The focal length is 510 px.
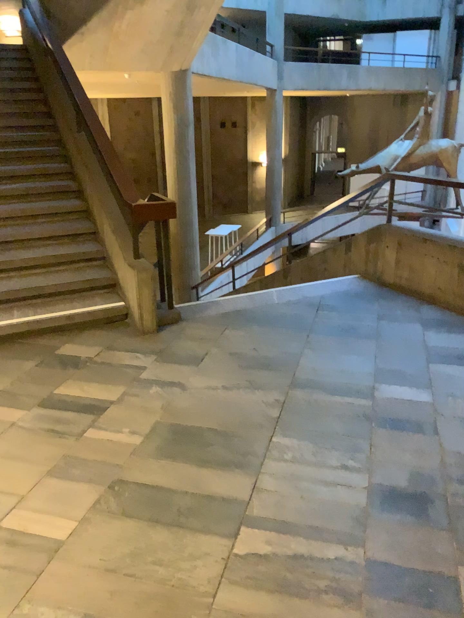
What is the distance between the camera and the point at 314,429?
8.22 ft

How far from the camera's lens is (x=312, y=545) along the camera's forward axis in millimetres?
1822

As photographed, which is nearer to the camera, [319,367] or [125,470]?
[125,470]

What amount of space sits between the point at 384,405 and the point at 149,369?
139 cm

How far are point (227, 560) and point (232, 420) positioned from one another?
0.89 m

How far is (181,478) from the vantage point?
2188mm

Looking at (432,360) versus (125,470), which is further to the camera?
(432,360)

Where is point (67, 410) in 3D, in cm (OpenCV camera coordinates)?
(-87, 58, 273)

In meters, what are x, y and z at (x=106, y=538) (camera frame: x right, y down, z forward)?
(-0.46, 0.87, 1.88)

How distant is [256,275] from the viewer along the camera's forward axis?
4.99m

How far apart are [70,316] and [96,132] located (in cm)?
165

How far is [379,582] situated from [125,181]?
2961 millimetres

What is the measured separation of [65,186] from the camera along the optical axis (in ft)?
15.9

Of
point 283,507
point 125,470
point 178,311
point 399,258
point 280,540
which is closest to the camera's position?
point 280,540

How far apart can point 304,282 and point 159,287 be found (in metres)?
1.49

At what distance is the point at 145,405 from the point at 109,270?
1.65m

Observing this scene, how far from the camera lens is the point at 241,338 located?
11.7 feet

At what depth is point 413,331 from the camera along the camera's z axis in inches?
141

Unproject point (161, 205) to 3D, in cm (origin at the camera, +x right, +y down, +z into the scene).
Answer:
(-48, -67, 353)

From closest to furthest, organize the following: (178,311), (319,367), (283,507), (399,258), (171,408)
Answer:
(283,507) → (171,408) → (319,367) → (178,311) → (399,258)

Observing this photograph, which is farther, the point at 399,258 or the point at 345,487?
the point at 399,258

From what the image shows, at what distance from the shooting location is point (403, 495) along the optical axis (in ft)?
6.71

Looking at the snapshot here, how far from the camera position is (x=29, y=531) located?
6.31 ft
